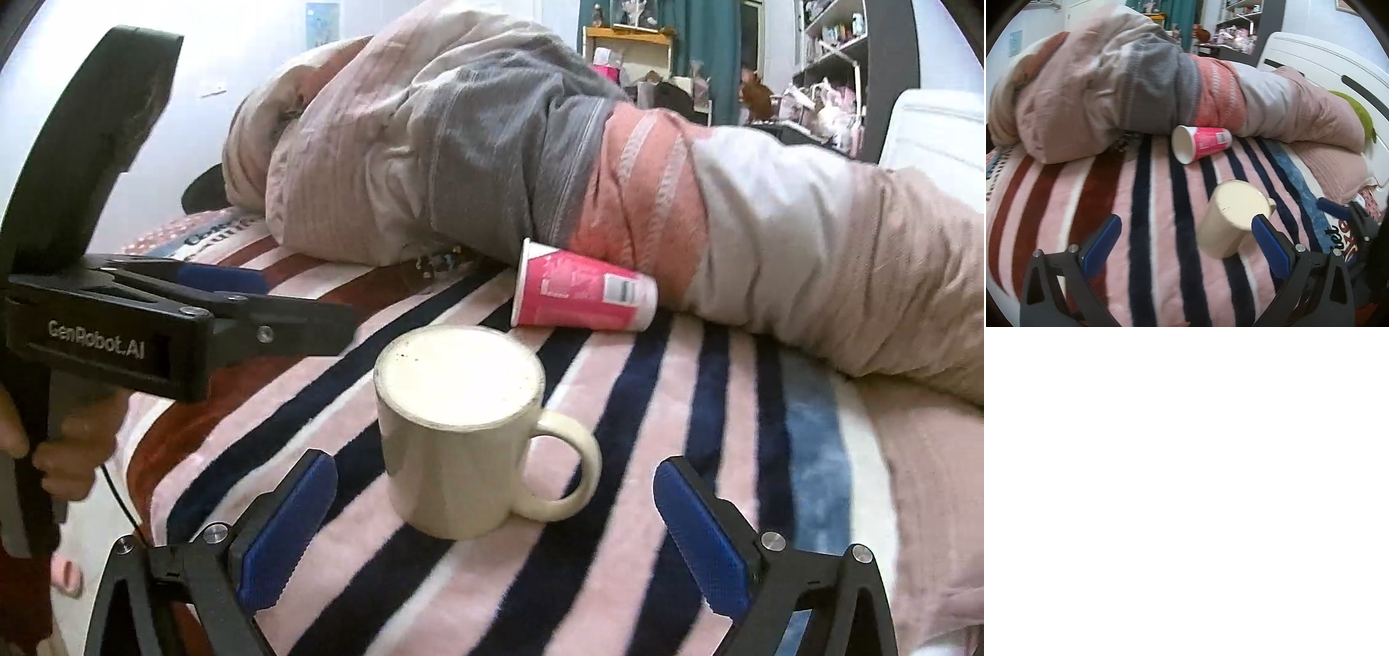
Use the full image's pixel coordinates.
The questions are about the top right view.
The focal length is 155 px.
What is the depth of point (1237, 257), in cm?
20.6
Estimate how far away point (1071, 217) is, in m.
0.20
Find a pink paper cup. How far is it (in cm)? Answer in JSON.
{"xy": [1200, 146], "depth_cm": 30.4}
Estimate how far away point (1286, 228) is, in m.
0.24
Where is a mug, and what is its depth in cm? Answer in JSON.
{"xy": [1230, 219], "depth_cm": 15.9}
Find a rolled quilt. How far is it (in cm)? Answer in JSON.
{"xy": [1137, 88], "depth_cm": 23.5}
